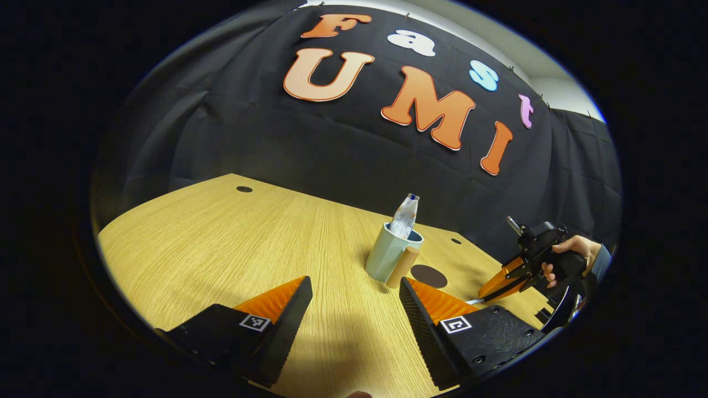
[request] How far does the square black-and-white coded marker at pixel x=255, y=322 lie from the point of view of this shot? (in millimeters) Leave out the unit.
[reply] 62
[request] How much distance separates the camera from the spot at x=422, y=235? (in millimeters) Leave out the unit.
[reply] 640
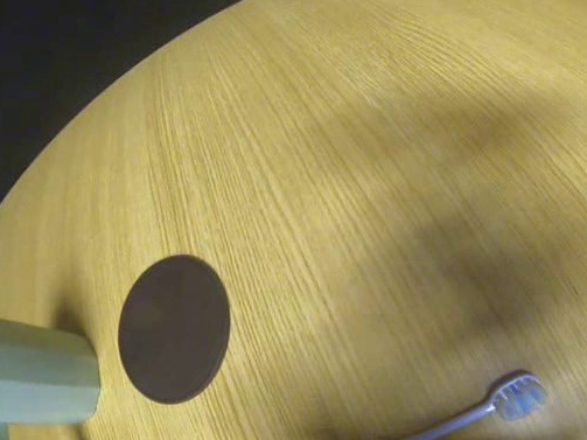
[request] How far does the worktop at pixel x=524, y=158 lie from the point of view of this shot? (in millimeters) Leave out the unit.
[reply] 159
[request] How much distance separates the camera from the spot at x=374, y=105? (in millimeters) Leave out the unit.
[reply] 215
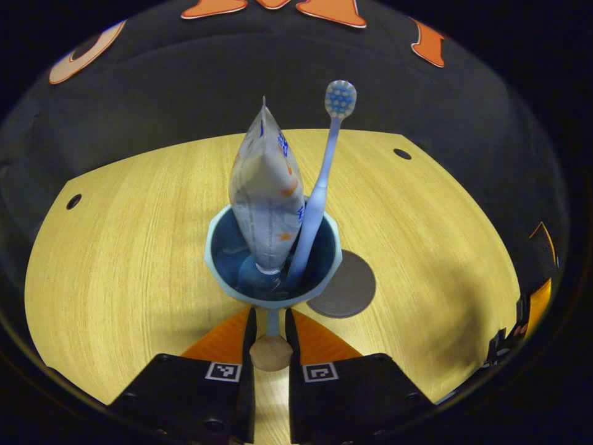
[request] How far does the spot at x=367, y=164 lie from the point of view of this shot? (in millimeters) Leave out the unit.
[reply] 447
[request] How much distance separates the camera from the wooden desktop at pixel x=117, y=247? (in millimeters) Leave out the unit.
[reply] 223
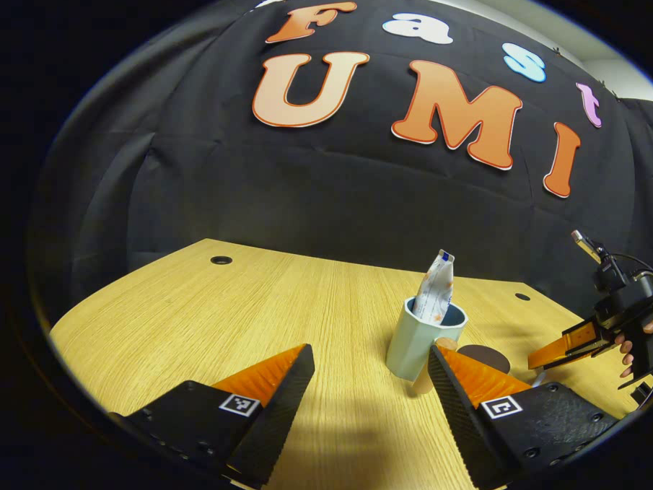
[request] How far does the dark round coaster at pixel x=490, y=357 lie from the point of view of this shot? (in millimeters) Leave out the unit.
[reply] 266
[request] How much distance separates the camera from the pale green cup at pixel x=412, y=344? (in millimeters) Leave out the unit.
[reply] 224
